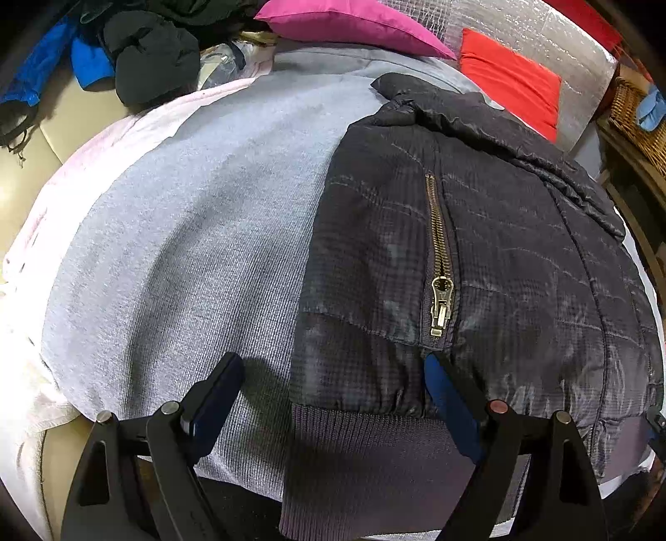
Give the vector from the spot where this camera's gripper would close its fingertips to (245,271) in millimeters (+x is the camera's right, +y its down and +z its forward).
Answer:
(-47, -41, 4)

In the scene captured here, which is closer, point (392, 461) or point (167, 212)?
point (392, 461)

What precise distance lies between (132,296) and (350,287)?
0.127 meters

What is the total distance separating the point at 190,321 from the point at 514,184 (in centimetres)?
27.0

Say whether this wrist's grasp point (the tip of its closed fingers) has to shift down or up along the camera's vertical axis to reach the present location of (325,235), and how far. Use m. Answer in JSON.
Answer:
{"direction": "up", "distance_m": 0.059}

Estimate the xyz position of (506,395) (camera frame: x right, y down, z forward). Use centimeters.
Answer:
(8.2, 5.2, 8.9)

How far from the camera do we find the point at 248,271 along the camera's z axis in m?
0.135

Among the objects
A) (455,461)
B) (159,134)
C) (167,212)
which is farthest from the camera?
(159,134)

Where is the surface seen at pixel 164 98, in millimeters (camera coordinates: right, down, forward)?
(-291, -323, 285)

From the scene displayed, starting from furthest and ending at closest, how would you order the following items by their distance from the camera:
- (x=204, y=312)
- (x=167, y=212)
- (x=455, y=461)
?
(x=167, y=212) > (x=204, y=312) > (x=455, y=461)

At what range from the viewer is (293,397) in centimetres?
10.1

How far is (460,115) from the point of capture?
194 mm

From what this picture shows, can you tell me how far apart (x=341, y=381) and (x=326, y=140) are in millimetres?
200

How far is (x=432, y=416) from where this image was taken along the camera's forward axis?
0.094m

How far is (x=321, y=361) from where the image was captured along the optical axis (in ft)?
0.327

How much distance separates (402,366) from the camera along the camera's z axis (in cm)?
10.2

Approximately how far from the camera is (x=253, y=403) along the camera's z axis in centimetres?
10.3

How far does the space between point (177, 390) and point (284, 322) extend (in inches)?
2.65

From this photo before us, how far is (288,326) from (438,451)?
0.094m

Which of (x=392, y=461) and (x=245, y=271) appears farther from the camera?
(x=245, y=271)

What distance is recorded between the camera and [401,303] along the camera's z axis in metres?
0.115

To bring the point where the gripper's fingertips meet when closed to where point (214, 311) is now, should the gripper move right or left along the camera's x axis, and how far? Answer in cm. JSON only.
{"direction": "left", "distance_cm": 6.1}

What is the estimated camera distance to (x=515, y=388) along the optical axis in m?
0.089

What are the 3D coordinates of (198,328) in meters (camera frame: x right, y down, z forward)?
(-0.069, 0.024, 0.119)

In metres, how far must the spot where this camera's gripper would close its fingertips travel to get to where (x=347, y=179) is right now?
0.101

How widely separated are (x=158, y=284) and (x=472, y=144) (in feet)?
0.958

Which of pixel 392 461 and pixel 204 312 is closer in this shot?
pixel 392 461
